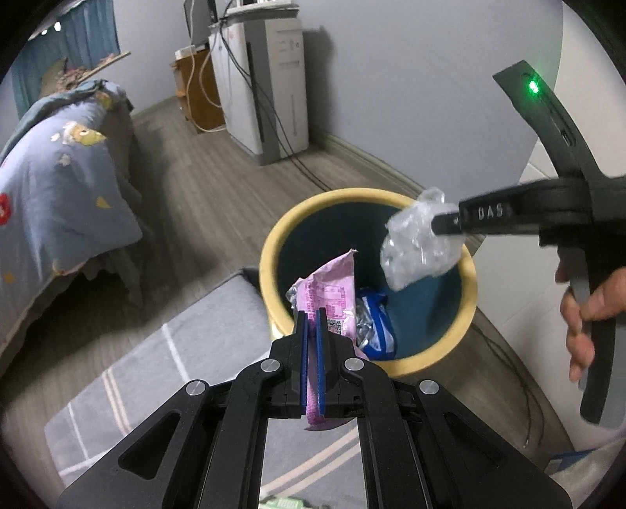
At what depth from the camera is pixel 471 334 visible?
1.488 feet

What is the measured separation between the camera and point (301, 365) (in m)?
0.078

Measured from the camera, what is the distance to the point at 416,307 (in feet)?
1.301

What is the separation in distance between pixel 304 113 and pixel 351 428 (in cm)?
95.8

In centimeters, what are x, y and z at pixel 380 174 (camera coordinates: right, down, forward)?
(22.5, -28.4, 75.9)

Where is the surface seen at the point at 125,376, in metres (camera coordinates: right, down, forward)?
(-0.241, 0.152, 0.211)

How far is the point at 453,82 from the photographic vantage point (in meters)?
0.372

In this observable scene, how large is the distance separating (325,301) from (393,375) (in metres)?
0.108

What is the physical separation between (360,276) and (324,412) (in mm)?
410

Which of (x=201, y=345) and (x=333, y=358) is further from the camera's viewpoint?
(x=201, y=345)

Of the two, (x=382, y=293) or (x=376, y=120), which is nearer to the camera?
(x=382, y=293)

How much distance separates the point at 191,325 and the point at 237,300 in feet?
0.219

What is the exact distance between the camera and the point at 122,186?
21.63 inches

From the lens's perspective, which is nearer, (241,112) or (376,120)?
(376,120)

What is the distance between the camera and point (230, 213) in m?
0.716

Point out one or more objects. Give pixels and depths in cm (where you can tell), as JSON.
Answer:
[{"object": "bin", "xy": [270, 243], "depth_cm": 28.3}, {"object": "pink wrapper", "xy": [329, 290], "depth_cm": 15.3}, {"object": "bed", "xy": [59, 188]}, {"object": "white appliance", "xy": [270, 86], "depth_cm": 65.2}, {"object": "grey rug", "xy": [188, 352], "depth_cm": 23.6}, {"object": "blue wrapper", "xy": [376, 317], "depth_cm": 43.0}]

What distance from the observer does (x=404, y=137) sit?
1.967ft

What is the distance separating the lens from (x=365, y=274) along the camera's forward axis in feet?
1.507
